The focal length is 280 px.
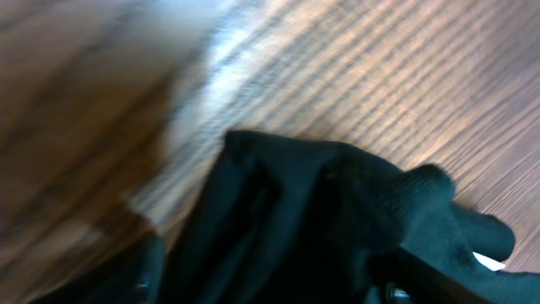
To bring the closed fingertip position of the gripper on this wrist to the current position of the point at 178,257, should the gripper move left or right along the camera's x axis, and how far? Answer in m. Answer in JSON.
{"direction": "left", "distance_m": 0.034}

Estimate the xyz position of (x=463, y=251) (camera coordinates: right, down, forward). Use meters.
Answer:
(0.083, 0.042, 0.117)

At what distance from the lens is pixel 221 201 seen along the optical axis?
100mm

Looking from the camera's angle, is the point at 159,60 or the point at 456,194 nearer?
the point at 159,60

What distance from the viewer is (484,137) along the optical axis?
163 millimetres

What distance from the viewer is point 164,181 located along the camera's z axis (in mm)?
93

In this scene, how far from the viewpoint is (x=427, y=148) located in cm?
14.4

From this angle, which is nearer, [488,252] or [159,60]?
[159,60]

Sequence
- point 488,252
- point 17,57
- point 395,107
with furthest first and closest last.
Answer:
point 488,252, point 395,107, point 17,57

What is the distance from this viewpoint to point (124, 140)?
84 mm

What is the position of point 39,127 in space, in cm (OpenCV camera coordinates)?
(-6.4, -0.7, 7.5)

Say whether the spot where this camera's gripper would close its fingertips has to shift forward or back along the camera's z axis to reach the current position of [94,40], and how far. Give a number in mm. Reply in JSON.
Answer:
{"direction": "back", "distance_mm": 22}

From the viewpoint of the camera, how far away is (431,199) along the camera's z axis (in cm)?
9.1

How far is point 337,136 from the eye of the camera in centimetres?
11.8

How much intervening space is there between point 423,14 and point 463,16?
27 mm

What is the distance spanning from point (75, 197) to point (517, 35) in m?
0.217

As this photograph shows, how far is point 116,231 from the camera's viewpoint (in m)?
0.092

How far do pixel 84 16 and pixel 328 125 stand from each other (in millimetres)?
88

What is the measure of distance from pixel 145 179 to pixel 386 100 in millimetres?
104

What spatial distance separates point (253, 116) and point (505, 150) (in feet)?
0.590

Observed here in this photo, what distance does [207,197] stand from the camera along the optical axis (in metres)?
0.100

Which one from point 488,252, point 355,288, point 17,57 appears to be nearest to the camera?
point 17,57

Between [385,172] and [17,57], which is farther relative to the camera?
[385,172]

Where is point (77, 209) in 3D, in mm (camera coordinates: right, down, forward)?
(-61, 18, 85)

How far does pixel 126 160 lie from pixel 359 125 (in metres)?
0.092

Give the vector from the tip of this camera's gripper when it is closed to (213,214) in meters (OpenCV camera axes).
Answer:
(-0.020, -0.011, 0.006)

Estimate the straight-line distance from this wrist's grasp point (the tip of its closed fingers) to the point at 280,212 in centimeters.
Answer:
1.4
